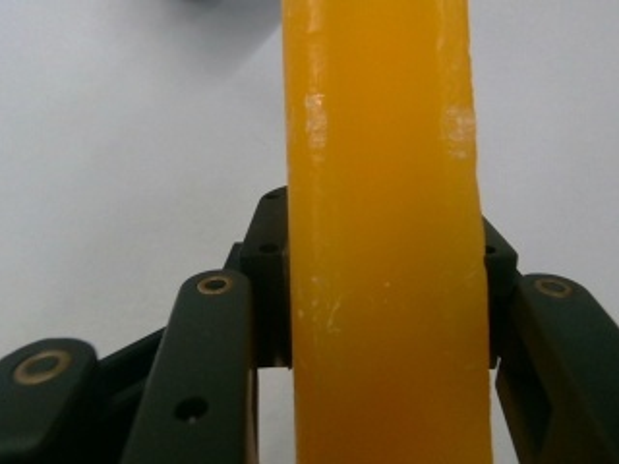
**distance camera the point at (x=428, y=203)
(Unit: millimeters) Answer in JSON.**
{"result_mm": 73}

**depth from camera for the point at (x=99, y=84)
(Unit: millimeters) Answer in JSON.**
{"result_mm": 217}

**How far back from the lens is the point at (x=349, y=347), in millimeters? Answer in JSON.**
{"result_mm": 72}

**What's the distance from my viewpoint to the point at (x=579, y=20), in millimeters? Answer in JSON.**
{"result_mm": 220}

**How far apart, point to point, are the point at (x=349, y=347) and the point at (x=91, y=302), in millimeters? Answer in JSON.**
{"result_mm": 161}

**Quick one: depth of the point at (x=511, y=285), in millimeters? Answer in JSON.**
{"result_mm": 78}

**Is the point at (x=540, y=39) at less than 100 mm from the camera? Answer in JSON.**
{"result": false}

